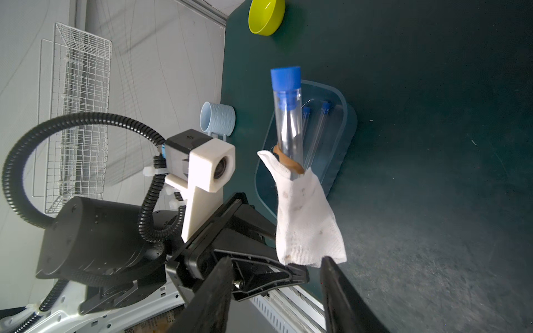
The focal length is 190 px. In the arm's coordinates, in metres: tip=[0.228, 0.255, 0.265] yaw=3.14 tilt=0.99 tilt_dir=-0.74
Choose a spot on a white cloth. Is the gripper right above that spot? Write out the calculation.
White cloth: pixel (304, 250)
Going straight down, the gripper lands at: (338, 248)
Offset right in the image: about -0.011 m
Offset up in the image: about 0.001 m
Image right, in the arm's axes = (cos(yaw), sin(yaw)) = (cos(3.14), sin(3.14)) = (-1.000, 0.002)
Image up, in the arm's axes = (-sin(yaw), cos(yaw)) = (-0.002, -1.000)
Move = offset right * image right + offset up * image up = -0.011 * (-1.000, 0.002) + 0.001 * (-0.002, -1.000) = (0.011, -0.001) m
Goal = tip + move = (0.228, 0.255) + (0.011, -0.001) = (0.239, 0.254) m
Length of the move = sqrt(0.011^2 + (-0.001)^2) = 0.011 m
Lined up (within 0.02 m)? 0.011 < 0.02, so yes
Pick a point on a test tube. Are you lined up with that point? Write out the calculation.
Test tube: pixel (286, 77)
Going straight down, the gripper lands at: (338, 248)
Offset right in the image: about 0.009 m (measured in the arm's xy plane; from this camera angle, the point appears left of the landing spot)
Offset up in the image: about 0.092 m
Image right, in the arm's axes = (cos(yaw), sin(yaw)) = (cos(3.14), sin(3.14)) = (-1.000, 0.002)
Image up, in the arm's axes = (-sin(yaw), cos(yaw)) = (-0.002, -1.000)
Move = offset right * image right + offset up * image up = 0.009 * (-1.000, 0.002) + 0.092 * (-0.002, -1.000) = (-0.009, -0.092) m
Goal = tip + move = (0.228, 0.255) + (-0.009, -0.092) = (0.219, 0.163) m
Length of the move = sqrt((-0.009)^2 + (-0.092)^2) = 0.092 m
Lined up (within 0.02 m)? 0.092 >= 0.02, so no
